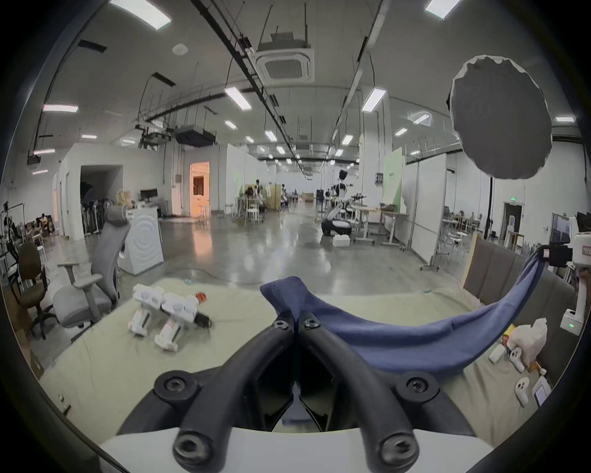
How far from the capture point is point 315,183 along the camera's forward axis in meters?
6.53

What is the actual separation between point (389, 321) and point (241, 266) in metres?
2.04

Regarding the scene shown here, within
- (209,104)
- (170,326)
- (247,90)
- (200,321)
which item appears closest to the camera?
(170,326)

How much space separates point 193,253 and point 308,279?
6.504ft

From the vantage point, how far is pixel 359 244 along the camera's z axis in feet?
11.28

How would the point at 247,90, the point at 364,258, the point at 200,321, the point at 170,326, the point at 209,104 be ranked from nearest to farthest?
the point at 170,326 < the point at 200,321 < the point at 364,258 < the point at 247,90 < the point at 209,104

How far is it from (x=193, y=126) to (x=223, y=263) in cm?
533.2

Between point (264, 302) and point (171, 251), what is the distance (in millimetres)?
2832

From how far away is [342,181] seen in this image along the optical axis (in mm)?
3920

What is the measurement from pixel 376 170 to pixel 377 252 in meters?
3.32

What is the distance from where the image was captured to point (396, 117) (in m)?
4.66

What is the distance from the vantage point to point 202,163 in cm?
579.8

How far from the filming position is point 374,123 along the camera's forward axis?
4.72 meters

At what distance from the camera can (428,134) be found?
14.700 ft

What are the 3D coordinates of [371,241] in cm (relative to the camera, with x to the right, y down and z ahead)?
(166.4, 10.9, 361.0)

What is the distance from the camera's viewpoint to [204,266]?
2196 millimetres

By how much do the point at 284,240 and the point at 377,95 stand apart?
3917 millimetres

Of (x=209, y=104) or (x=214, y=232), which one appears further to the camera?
(x=209, y=104)

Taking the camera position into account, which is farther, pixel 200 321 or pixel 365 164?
pixel 365 164

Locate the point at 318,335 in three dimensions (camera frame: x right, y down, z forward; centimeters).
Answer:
(1.1, 4.8, 7.6)

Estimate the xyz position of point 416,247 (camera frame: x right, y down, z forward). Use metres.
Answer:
(2.244, 0.201, 2.749)

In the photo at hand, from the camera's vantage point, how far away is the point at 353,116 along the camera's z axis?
5217mm

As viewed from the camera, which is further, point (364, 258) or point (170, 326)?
point (364, 258)
